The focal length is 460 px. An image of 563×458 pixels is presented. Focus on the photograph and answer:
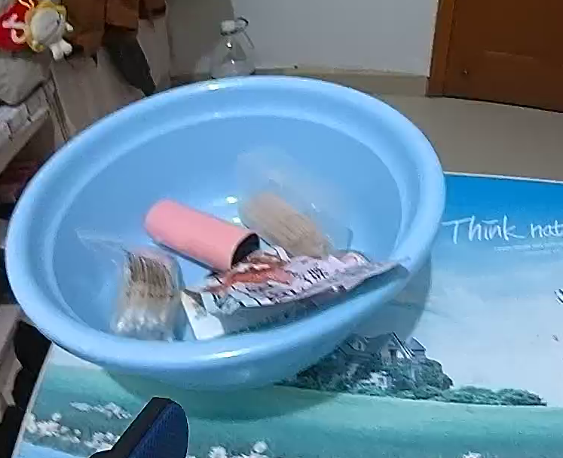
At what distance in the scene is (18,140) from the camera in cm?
93.7

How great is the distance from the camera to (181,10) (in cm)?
156.6

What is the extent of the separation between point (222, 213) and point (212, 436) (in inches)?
6.96

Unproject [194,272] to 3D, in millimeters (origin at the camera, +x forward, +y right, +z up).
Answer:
(324, -63, -30)

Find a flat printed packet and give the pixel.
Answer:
(290, 284)

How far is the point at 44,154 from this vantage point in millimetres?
1116

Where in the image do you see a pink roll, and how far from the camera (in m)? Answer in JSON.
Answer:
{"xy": [198, 234], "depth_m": 0.317}

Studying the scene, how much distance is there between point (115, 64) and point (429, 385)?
4.325ft

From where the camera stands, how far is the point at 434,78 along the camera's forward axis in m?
1.57

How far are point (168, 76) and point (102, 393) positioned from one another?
1.67 meters

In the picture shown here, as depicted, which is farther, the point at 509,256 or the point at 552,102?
the point at 552,102

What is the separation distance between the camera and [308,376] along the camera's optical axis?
25.9 centimetres

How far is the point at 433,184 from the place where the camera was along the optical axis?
229 millimetres

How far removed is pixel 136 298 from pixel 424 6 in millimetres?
1510

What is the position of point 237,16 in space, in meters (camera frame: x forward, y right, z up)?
(1.563, -0.191, 0.769)

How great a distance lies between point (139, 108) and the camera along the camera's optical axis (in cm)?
33.6

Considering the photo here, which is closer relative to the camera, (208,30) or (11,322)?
(11,322)

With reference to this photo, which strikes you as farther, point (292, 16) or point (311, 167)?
point (292, 16)

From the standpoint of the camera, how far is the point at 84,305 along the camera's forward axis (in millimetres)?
252
